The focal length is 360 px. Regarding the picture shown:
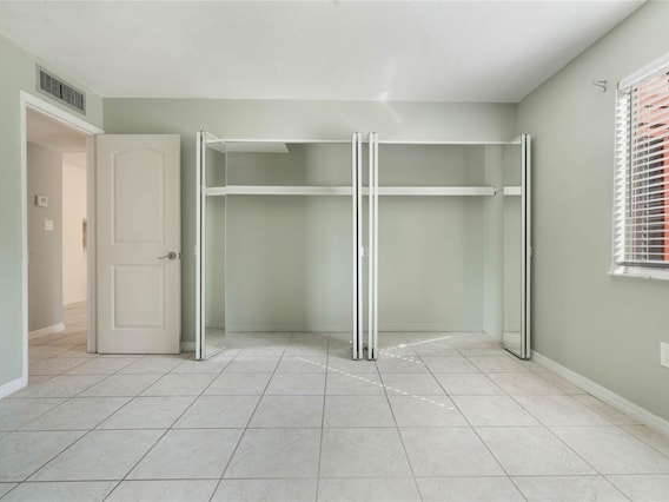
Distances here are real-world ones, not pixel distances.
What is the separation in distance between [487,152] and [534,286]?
1697 millimetres

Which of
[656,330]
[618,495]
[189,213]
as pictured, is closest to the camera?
[618,495]

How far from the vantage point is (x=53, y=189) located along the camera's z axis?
4841 millimetres

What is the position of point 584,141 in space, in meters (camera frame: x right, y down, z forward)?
(1.88, -0.82, 2.62)

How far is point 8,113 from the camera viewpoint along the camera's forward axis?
2.72 m

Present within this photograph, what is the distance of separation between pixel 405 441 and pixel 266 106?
3351 millimetres

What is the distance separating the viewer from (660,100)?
2.06 m

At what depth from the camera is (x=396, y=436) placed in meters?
1.97

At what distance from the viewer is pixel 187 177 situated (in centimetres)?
381

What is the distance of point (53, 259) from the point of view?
4.80m

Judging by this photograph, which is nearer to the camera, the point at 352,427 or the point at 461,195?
the point at 352,427

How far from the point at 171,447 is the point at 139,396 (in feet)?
2.80

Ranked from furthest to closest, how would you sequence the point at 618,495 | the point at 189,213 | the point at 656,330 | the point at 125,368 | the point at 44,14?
the point at 189,213 → the point at 125,368 → the point at 44,14 → the point at 656,330 → the point at 618,495

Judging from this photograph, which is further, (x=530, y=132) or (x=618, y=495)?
(x=530, y=132)

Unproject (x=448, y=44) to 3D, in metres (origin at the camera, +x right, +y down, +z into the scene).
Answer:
(0.86, -1.56, 2.68)

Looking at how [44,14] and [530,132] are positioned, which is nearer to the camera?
[44,14]

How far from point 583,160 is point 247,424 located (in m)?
2.97

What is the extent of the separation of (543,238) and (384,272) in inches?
70.2

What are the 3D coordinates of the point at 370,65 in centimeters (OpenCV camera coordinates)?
(31, -157, 303)

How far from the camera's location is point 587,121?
2.60m

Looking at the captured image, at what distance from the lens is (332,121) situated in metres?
3.81

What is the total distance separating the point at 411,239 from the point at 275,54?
8.07 ft

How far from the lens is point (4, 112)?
2681 millimetres
